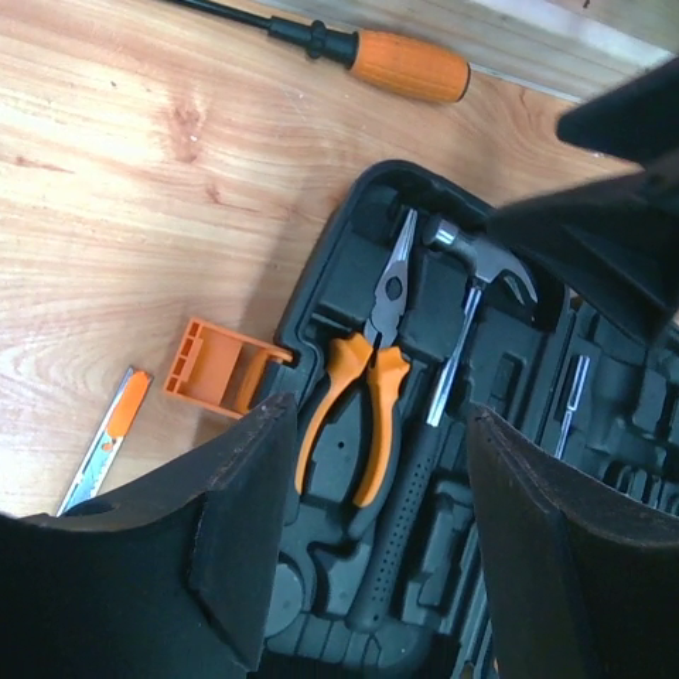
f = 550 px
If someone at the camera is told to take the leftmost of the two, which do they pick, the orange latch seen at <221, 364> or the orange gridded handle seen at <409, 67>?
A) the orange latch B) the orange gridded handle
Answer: A
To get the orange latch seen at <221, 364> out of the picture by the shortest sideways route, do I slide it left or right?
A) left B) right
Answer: A
